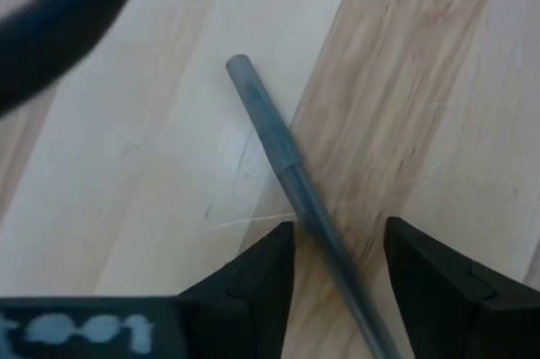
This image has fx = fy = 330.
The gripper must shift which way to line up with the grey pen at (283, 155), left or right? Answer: left
